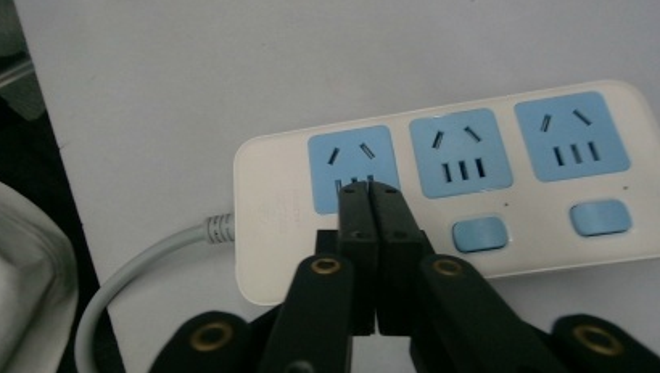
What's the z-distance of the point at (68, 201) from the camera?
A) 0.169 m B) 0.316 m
B)

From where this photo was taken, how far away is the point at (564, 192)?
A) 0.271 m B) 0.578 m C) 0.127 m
C)

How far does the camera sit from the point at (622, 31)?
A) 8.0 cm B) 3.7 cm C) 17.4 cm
C)

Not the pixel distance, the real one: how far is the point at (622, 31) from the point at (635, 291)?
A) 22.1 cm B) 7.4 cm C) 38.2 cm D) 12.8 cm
D)

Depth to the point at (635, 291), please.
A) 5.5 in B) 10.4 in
A)

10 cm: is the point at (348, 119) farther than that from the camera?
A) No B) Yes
B)

